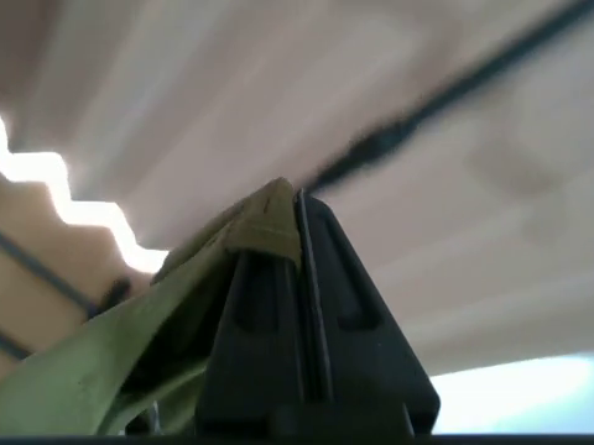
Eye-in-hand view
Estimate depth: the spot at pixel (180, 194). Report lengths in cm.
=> about 81.4 cm
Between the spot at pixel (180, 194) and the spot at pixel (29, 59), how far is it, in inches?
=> about 14.0 in
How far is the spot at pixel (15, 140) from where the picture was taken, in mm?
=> about 787 mm
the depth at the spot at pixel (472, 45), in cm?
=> about 52.4 cm
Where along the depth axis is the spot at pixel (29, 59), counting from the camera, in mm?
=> about 635 mm
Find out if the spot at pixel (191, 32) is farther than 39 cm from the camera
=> yes
